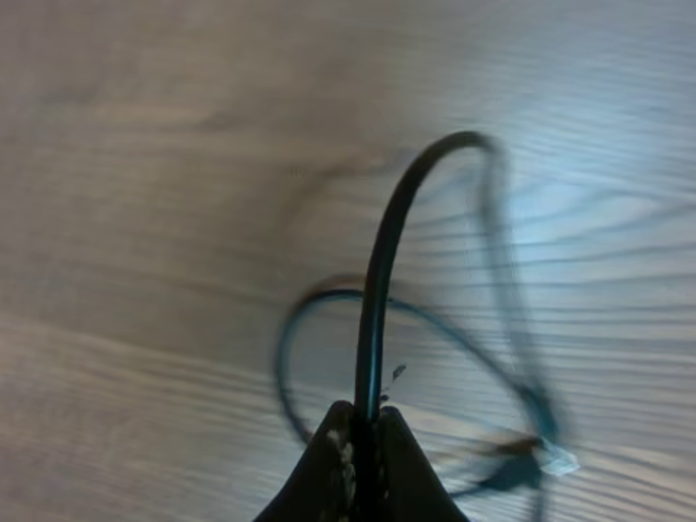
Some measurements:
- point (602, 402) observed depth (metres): 0.22
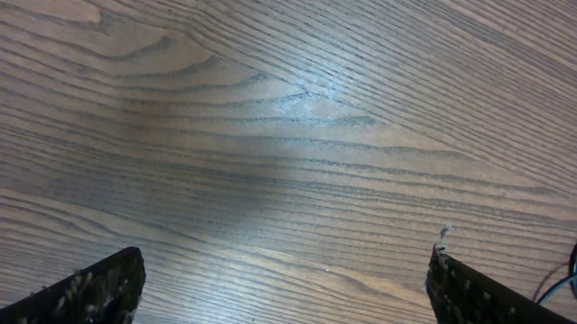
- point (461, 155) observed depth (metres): 0.23
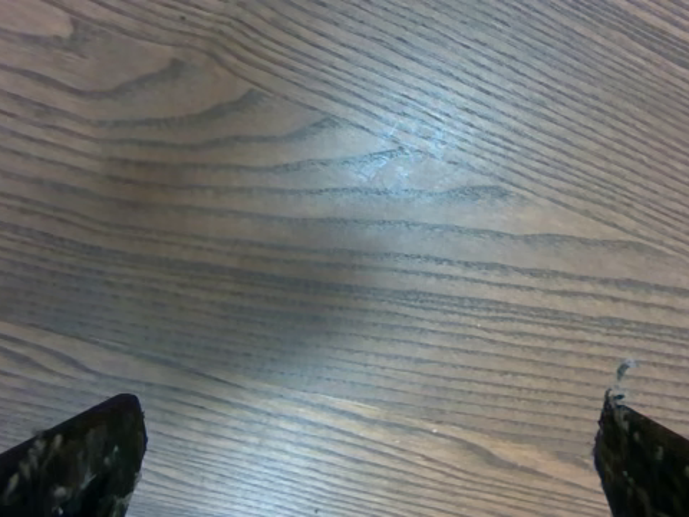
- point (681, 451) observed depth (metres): 0.07
